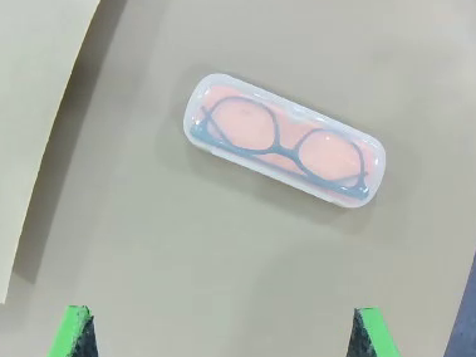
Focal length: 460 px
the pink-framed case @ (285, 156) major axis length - 17 cm
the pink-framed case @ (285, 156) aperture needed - 6 cm
